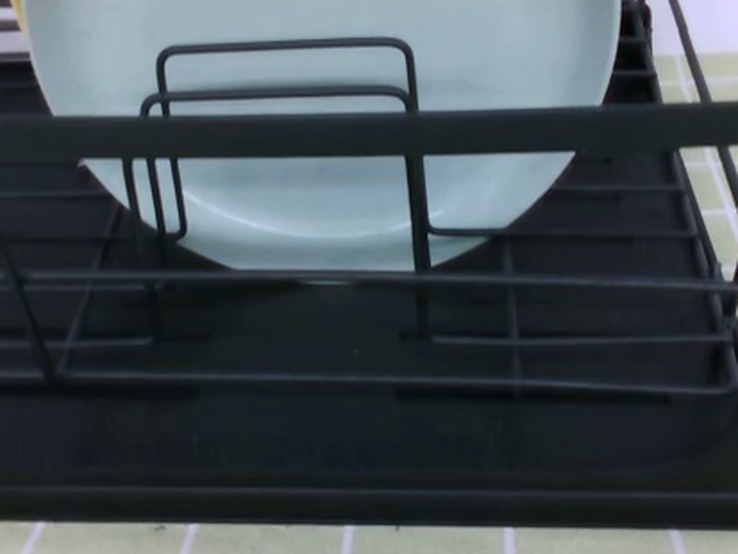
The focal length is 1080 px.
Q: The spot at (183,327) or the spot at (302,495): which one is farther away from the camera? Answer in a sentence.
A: Seen from the camera, of the spot at (183,327) and the spot at (302,495) the further one is the spot at (183,327).
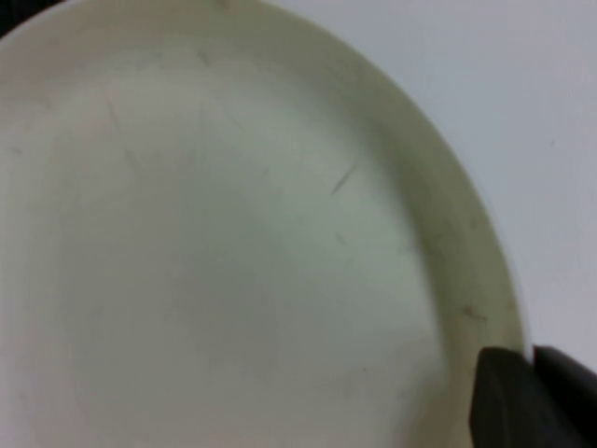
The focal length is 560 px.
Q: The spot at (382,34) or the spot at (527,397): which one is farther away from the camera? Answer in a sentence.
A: Seen from the camera, of the spot at (382,34) and the spot at (527,397) the further one is the spot at (382,34).
